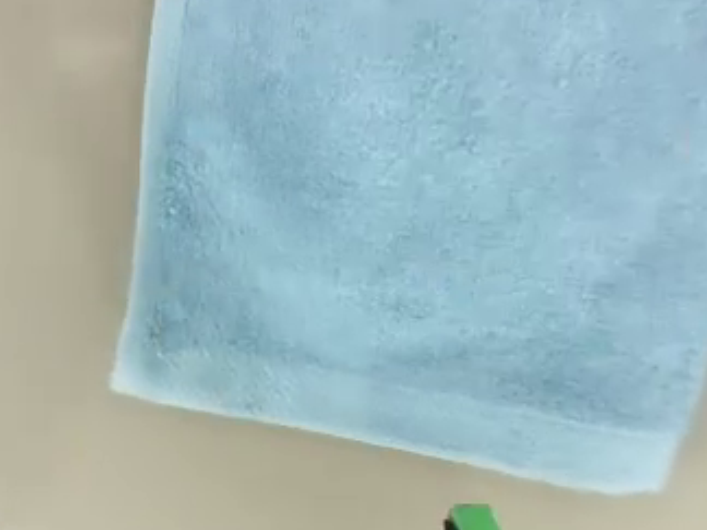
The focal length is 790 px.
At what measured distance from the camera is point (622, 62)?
20.6cm

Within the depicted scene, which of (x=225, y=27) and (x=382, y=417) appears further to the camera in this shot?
(x=382, y=417)

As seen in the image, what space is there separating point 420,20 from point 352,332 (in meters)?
0.090

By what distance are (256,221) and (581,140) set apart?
94 mm

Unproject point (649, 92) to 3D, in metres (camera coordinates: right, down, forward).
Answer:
(0.083, -0.048, 0.207)

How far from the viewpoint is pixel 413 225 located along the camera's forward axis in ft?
0.723

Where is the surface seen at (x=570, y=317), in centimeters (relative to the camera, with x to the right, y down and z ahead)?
(6.3, 1.4, 22.2)

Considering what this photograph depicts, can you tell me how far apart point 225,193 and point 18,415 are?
105 mm

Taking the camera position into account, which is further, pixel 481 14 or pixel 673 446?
pixel 673 446

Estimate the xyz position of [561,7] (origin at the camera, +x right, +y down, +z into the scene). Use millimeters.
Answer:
(58, -70, 205)

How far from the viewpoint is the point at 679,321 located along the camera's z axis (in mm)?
220

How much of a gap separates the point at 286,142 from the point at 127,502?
0.424 ft

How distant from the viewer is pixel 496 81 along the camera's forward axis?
0.690 ft

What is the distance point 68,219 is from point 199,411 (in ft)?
0.234

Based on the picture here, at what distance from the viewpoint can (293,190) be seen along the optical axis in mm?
221

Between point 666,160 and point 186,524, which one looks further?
point 186,524

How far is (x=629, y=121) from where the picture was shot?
0.688 ft

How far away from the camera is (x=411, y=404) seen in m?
0.232

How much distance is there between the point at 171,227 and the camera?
226mm

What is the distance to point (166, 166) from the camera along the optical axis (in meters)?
0.222

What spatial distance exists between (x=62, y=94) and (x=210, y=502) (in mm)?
136
